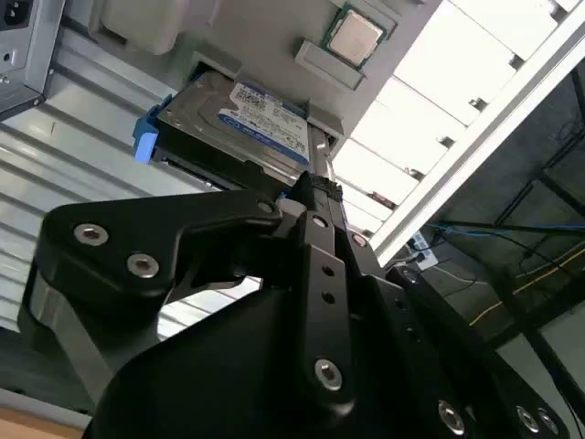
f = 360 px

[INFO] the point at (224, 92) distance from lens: 23.4 centimetres
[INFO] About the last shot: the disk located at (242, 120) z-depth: 21.3 centimetres
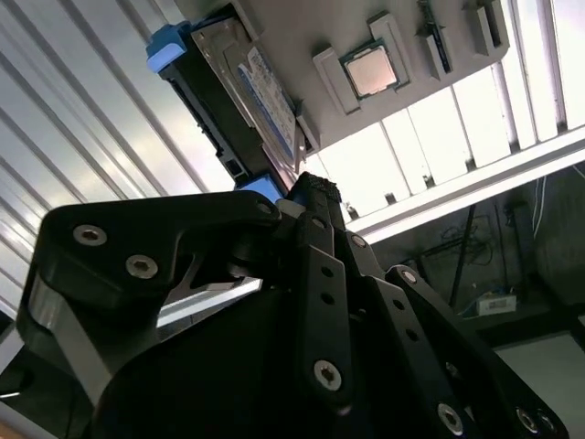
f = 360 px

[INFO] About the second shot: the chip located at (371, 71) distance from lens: 28.1 centimetres
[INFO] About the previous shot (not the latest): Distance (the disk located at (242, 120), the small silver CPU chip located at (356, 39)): 12.2 centimetres
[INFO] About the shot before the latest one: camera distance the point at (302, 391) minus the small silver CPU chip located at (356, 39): -20.8 centimetres
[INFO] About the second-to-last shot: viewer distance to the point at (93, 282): 6.9 centimetres
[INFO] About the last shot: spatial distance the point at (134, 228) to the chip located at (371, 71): 25.2 centimetres
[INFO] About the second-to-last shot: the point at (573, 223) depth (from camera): 129.5 centimetres
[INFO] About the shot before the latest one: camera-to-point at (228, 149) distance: 17.7 centimetres
